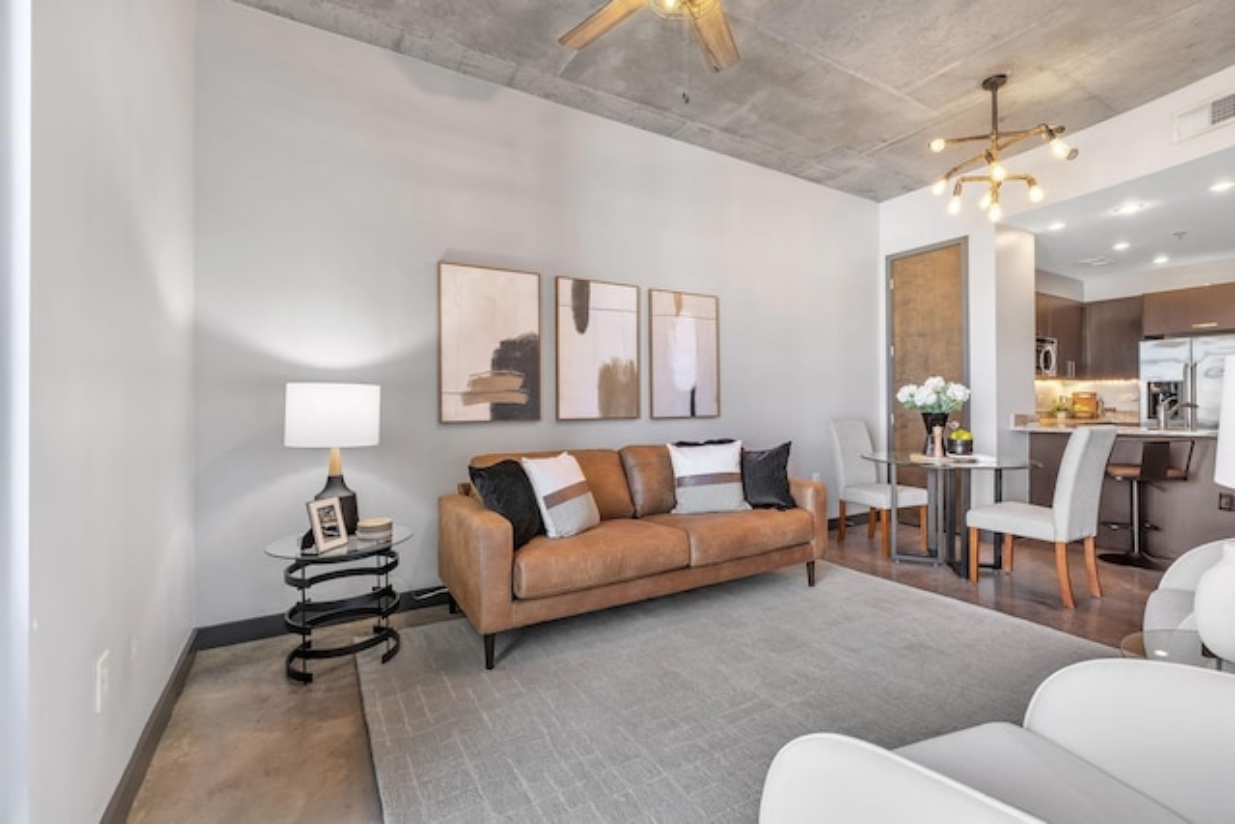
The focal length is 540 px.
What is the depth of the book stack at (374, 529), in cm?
249.8
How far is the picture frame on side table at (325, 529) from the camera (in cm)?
239.6
